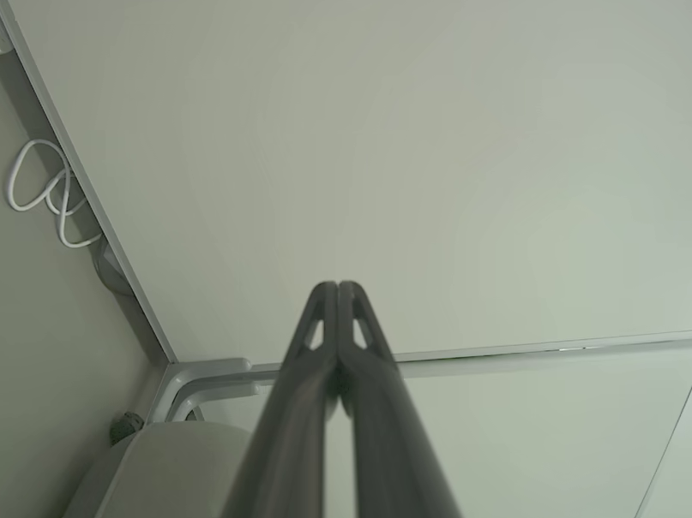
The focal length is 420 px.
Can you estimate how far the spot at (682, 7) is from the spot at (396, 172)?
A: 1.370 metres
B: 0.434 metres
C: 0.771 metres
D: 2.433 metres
B
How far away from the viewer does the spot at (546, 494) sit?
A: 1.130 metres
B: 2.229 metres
A
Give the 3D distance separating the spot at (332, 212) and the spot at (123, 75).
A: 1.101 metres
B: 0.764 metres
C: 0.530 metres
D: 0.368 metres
D
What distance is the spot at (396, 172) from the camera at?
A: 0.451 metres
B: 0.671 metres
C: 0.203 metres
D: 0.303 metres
B
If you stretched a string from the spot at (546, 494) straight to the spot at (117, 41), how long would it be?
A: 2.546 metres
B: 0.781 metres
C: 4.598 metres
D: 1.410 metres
D
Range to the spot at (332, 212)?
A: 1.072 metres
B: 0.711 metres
B
